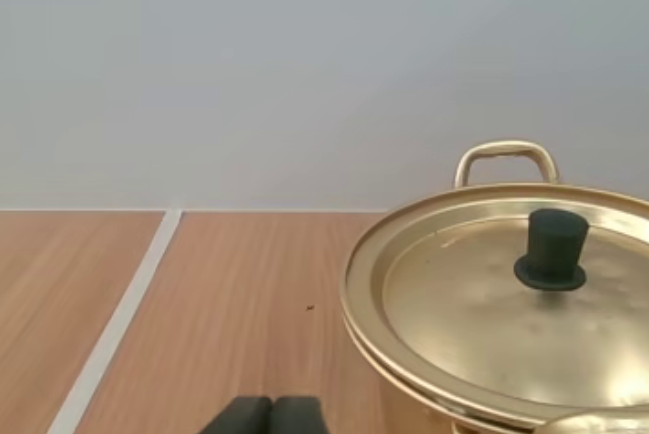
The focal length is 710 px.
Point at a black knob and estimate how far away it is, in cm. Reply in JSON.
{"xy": [553, 249], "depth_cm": 26.8}
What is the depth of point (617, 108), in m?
0.46
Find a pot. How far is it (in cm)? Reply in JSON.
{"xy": [567, 350], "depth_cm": 24.6}
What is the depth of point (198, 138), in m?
0.48
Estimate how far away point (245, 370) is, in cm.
35.2
